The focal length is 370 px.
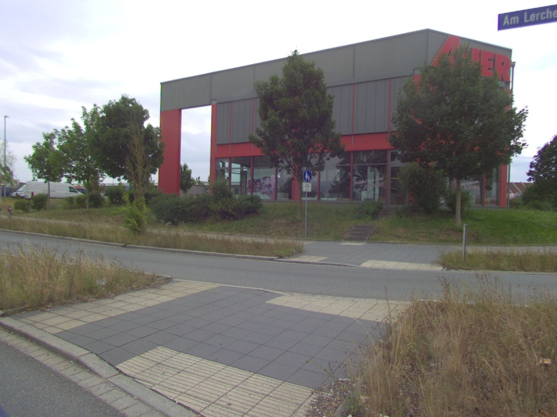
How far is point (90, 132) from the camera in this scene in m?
24.9

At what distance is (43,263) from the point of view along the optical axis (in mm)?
6320

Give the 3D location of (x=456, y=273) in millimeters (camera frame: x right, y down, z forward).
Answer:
(4273, 1512, 9079)

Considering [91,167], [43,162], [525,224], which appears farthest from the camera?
[43,162]

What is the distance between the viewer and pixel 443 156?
627 inches

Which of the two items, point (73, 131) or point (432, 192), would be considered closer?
point (432, 192)

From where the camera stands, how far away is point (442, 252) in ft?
41.3

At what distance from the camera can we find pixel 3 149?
3537cm

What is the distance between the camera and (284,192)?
95.5 feet

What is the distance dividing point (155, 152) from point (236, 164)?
12.2 metres

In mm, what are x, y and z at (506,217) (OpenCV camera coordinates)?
(11966, 450, 19829)

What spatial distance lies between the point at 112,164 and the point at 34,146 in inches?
369

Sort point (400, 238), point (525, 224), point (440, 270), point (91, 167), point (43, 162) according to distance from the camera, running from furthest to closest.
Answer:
point (43, 162)
point (91, 167)
point (525, 224)
point (400, 238)
point (440, 270)

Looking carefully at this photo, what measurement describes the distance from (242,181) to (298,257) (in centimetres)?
2198

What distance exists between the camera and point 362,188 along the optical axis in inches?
1136

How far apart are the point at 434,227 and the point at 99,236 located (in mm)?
14880

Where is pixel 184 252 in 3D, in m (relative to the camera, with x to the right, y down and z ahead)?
(-3.20, 1.46, 12.70)

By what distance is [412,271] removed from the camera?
9.30 meters

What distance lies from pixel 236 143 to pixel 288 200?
21.7 feet

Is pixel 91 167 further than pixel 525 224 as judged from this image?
Yes

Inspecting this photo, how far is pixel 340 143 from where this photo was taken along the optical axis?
19553 millimetres

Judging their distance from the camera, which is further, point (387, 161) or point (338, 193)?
point (338, 193)

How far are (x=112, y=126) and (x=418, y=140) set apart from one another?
19448mm
